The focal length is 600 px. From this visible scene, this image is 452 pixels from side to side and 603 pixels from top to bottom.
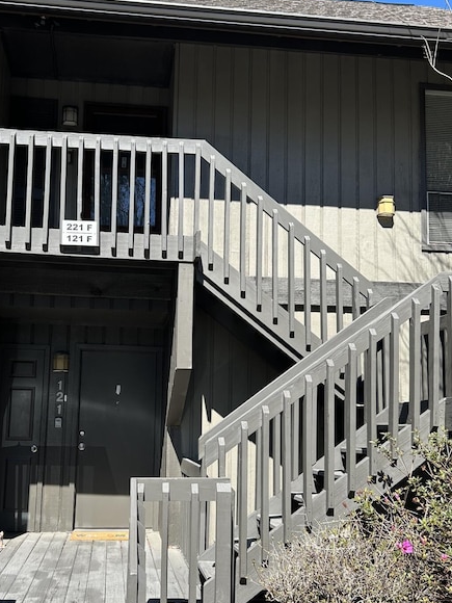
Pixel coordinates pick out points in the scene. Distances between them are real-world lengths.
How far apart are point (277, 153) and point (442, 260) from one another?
6.99 feet

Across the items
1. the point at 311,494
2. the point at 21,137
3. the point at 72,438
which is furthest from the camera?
the point at 72,438

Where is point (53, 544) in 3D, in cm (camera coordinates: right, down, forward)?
(-168, 236, 563)

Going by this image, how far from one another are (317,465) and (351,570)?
145 centimetres

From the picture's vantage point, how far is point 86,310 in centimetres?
599

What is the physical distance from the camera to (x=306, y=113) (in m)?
6.83

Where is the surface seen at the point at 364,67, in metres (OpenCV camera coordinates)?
(1.50, -2.55, 7.00)

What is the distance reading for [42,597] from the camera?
3994 millimetres

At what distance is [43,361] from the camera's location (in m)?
6.64

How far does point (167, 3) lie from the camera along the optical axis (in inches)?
223

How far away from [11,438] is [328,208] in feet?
13.9

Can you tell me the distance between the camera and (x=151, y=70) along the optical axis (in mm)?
6883

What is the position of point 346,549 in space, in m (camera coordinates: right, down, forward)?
(0.67, 1.38, 3.31)

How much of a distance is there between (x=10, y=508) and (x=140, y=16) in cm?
508

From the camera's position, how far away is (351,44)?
6297 mm

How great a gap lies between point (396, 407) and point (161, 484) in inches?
67.6

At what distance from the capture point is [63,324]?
22.0 ft

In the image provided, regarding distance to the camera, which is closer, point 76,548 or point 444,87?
point 76,548

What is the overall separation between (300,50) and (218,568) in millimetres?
4948

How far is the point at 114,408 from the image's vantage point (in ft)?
22.0

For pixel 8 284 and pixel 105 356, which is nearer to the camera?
pixel 8 284

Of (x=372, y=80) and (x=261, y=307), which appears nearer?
(x=261, y=307)

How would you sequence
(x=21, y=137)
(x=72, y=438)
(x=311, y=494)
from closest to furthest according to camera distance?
(x=311, y=494) → (x=21, y=137) → (x=72, y=438)
